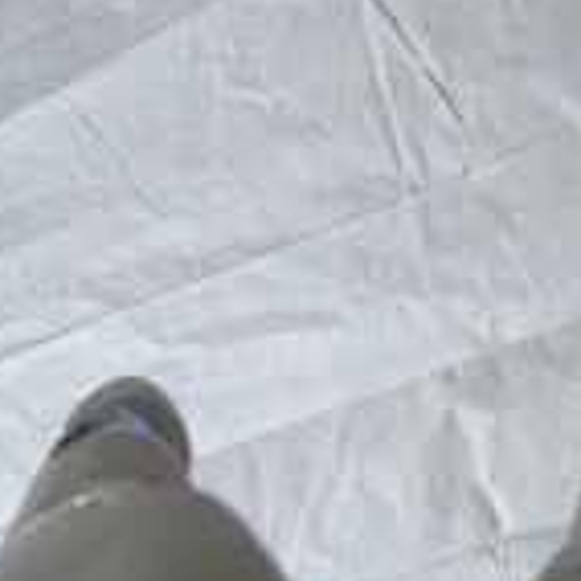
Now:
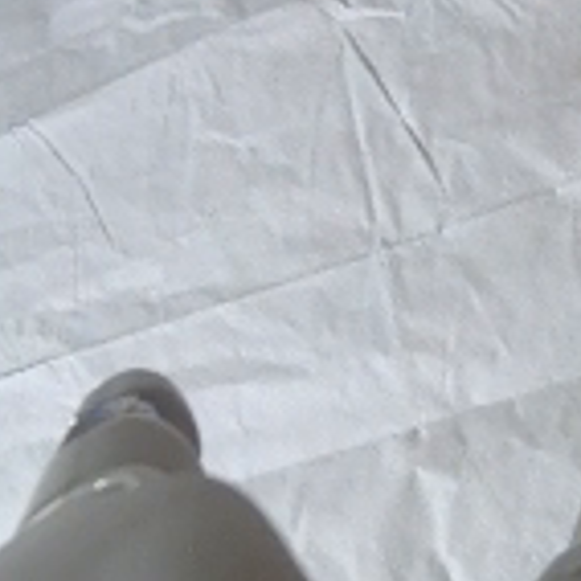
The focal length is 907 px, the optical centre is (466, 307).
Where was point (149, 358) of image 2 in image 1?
[189, 314]
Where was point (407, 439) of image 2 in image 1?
[443, 378]
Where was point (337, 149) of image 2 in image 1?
[361, 99]
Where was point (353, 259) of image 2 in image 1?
[383, 206]
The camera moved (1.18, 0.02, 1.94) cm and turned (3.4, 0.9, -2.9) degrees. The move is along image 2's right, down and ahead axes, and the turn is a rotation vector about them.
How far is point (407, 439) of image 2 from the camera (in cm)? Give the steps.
Same point in image 1: (443, 378)
Lens distortion: small, but non-square pixels can throw off triangulation
Estimated depth ≈ 59.9 cm
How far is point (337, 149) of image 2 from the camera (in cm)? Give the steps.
Same point in image 1: (361, 99)
Lens distortion: small, but non-square pixels can throw off triangulation
Estimated depth ≈ 65.6 cm
